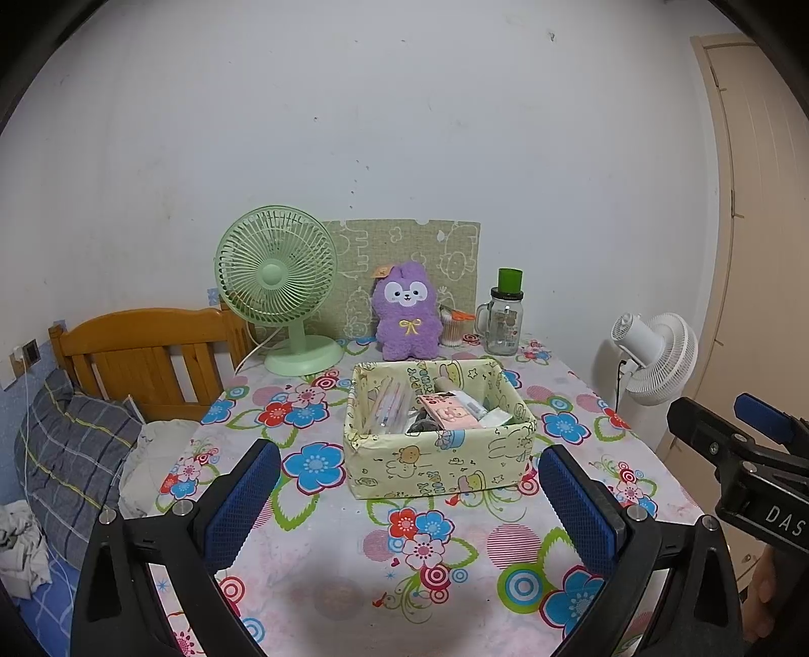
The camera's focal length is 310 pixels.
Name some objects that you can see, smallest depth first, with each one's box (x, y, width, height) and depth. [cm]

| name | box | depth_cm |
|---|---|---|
| pink box | [418, 393, 63, 37] | 33.8 |
| green desk fan | [215, 206, 128, 171] | 44.9 |
| purple plush toy | [372, 261, 70, 100] | 63.9 |
| glass jar | [475, 287, 48, 69] | 64.5 |
| white fan | [611, 313, 87, 93] | 65.3 |

